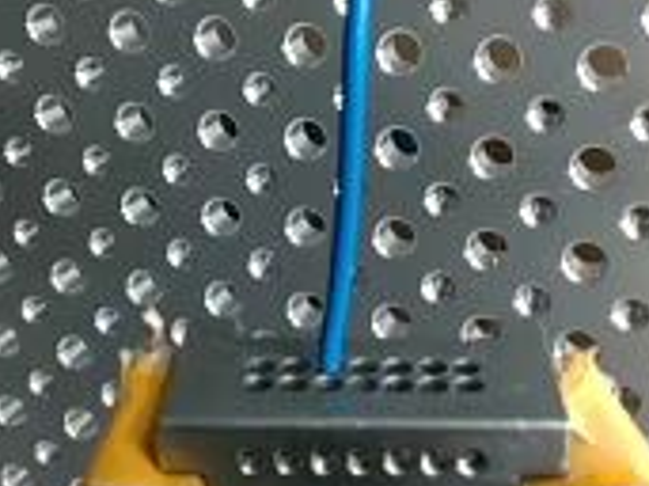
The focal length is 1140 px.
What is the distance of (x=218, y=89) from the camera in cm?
24.5

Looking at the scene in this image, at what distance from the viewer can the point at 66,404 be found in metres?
0.289

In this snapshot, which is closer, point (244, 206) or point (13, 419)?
point (244, 206)

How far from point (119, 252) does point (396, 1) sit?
9.0 cm

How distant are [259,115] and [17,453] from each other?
0.120m

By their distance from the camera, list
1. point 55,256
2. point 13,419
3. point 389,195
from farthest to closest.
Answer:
point 13,419, point 55,256, point 389,195

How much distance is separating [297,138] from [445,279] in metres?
0.044

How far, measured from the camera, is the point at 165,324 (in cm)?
27.1

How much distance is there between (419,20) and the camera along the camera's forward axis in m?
0.226

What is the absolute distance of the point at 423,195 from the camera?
23.9cm

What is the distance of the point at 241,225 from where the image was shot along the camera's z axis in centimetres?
25.5

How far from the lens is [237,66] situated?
0.792ft

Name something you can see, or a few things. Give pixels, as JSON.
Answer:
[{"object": "grey connector", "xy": [362, 419]}]

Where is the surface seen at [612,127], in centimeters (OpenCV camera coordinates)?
(5.6, -2.3, 22.1)

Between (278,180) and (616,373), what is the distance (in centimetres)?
8.3

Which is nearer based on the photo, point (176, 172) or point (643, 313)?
point (643, 313)

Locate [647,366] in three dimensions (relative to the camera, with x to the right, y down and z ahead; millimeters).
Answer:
(67, 26, 237)

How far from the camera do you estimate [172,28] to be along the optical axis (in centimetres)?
24.3
